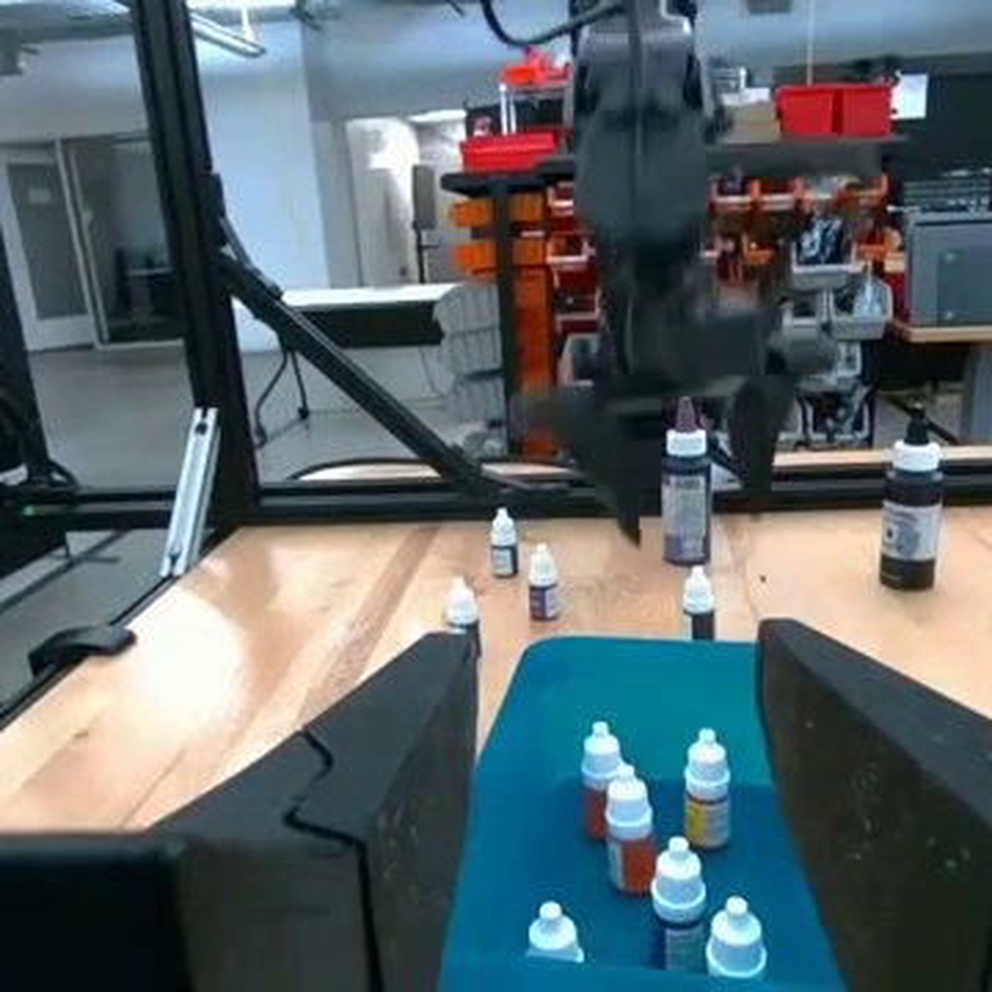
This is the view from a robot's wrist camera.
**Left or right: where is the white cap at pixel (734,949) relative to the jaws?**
right

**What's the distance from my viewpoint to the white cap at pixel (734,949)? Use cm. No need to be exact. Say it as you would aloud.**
twenty-six centimetres

